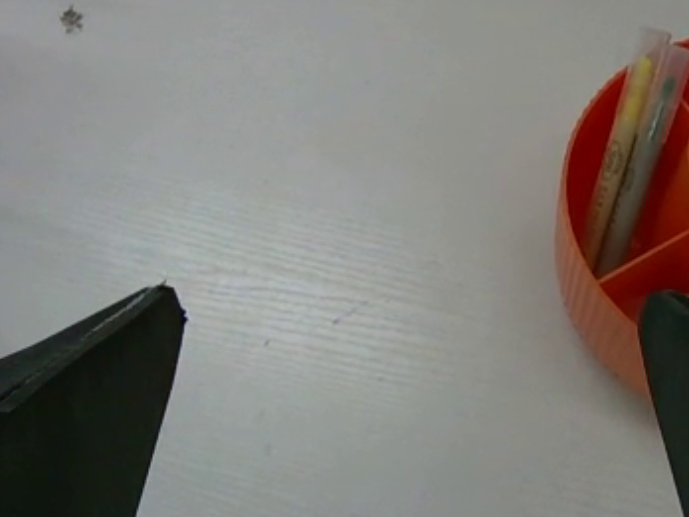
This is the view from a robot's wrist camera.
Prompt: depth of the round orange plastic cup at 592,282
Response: 28.1 cm

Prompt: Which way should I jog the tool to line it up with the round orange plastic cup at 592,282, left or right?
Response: Right

